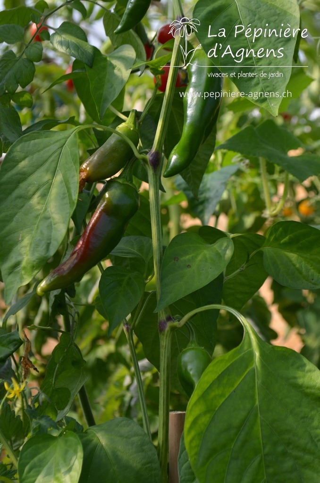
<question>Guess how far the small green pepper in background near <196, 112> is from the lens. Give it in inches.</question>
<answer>22.4 in.</answer>
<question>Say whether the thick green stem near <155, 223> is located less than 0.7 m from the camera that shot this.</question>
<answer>Yes.</answer>
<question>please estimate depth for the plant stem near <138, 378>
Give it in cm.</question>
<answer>56.4 cm.</answer>
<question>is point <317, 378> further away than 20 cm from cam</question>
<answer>Yes.</answer>
